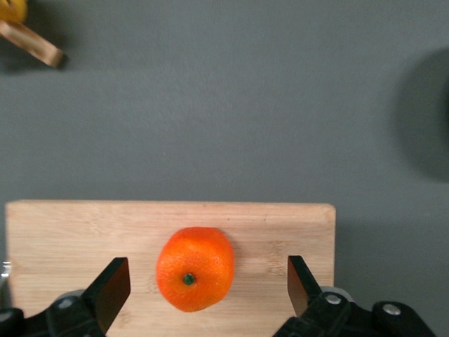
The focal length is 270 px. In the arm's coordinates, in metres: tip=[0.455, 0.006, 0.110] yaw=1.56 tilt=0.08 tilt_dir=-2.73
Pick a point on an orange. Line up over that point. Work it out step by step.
Orange: pixel (195, 263)
Where the gripper would land: (217, 242)
Error right in the image ≈ -0.017 m
Error up in the image ≈ -0.013 m
Image right, in the arm's axes = (cos(yaw), sin(yaw)) = (cos(1.56), sin(1.56)) = (0.011, 1.000)
Image up, in the arm's axes = (-sin(yaw), cos(yaw)) = (-1.000, 0.011)
Move = error right · image right + error up · image up = -0.017 · (0.011, 1.000) + (-0.013) · (-1.000, 0.011) = (0.013, -0.017) m
Target = tip + move = (0.455, 0.006) + (0.013, -0.017) = (0.468, -0.011) m
Distance to move = √(0.013² + (-0.017)²) = 0.021 m
Lined up to begin with (within 0.02 m)? 0.021 ≥ 0.02, so no
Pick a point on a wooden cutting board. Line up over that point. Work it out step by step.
Wooden cutting board: pixel (63, 242)
Where the gripper would land: (217, 242)
Error right in the image ≈ -0.161 m
Error up in the image ≈ -0.010 m
Image right, in the arm's axes = (cos(yaw), sin(yaw)) = (cos(1.56), sin(1.56)) = (0.011, 1.000)
Image up, in the arm's axes = (-sin(yaw), cos(yaw)) = (-1.000, 0.011)
Move = error right · image right + error up · image up = -0.161 · (0.011, 1.000) + (-0.010) · (-1.000, 0.011) = (0.008, -0.161) m
Target = tip + move = (0.455, 0.006) + (0.008, -0.161) = (0.463, -0.155) m
Distance to move = √(0.008² + (-0.161)²) = 0.161 m
Lined up to begin with (within 0.02 m)? 0.161 ≥ 0.02, so no
